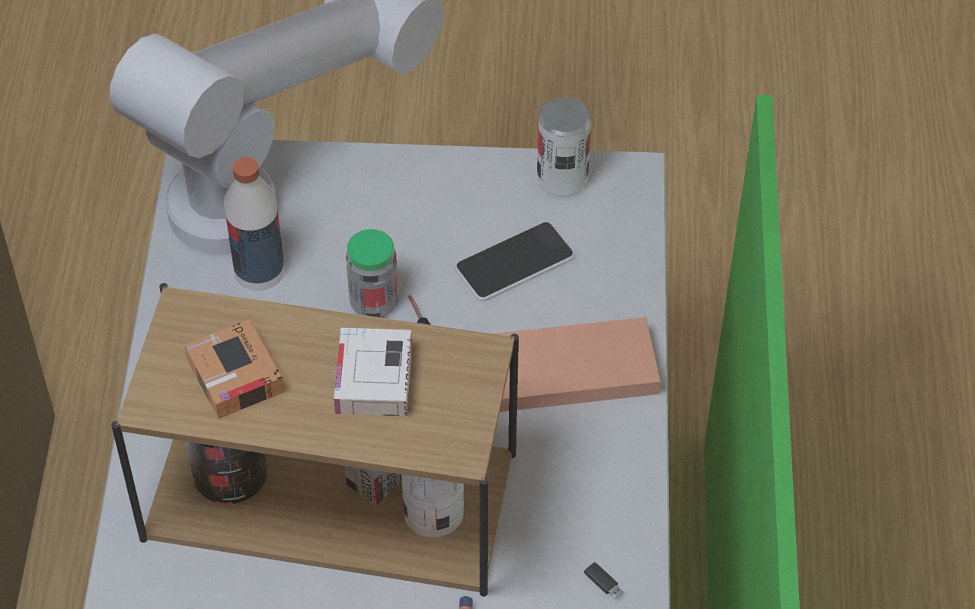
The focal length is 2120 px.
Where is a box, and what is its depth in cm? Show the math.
Location: (373, 371)
Opposite edges: (337, 370), (409, 373)
Size in pixels = √((409 − 337)² + (373 − 370)²) = 72 px
True size ≈ 7.6 cm
Distance = focal length × true size ÷ size in pixels = 2120 × 7.6 ÷ 72 = 223.8 cm
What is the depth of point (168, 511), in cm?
241.4
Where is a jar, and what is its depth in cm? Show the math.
Location: (372, 273)
Opposite edges: (347, 274), (397, 272)
Size in pixels = √((397 − 347)² + (274 − 272)²) = 50 px
True size ≈ 5.9 cm
Distance = focal length × true size ÷ size in pixels = 2120 × 5.9 ÷ 50 = 250.2 cm
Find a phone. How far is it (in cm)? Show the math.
Location: (514, 261)
Opposite edges: (465, 284), (562, 238)
Size in pixels = √((562 − 465)² + (284 − 238)²) = 107 px
True size ≈ 14.1 cm
Distance = focal length × true size ÷ size in pixels = 2120 × 14.1 ÷ 107 = 279.4 cm
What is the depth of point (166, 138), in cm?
245.0
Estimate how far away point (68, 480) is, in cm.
326.0
